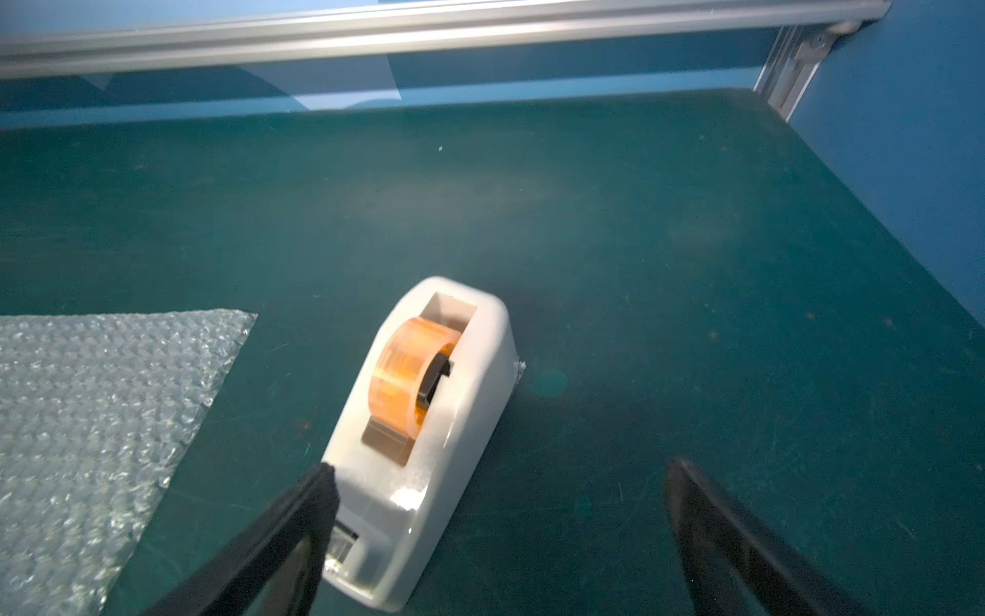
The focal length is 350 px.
To reach the bubble wrap @ (111, 383), the white tape dispenser would have to move horizontally in the image, toward the left.
Camera depth of the white tape dispenser relative to the bubble wrap @ (111, 383): closer.
